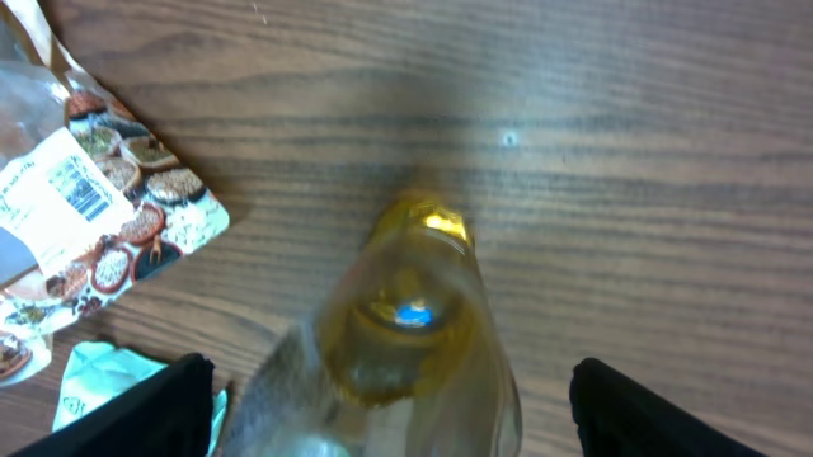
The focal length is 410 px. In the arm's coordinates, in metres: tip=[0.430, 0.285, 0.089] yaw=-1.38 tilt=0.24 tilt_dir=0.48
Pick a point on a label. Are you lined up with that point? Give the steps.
Label: at (64, 207)
Where the gripper would land: (418, 264)
Gap right in the picture ≈ -0.134 m
Gap up in the picture ≈ 0.029 m
Picture right, in the arm's axes = (cos(yaw), sin(yaw)) = (cos(-1.38), sin(-1.38)) = (0.190, -0.982)
Picture up, in the arm's axes = (-sin(yaw), cos(yaw)) = (0.982, 0.190)
Move = gap right × picture right + gap up × picture up = -0.134 × (0.190, -0.982) + 0.029 × (0.982, 0.190) = (0.003, 0.137) m
Goal = tip + move = (0.430, 0.285) + (0.003, 0.137) = (0.433, 0.422) m
Distance to move = √(0.003² + 0.137²) = 0.137 m
Lined up (within 0.02 m)? 0.137 ≥ 0.02, so no
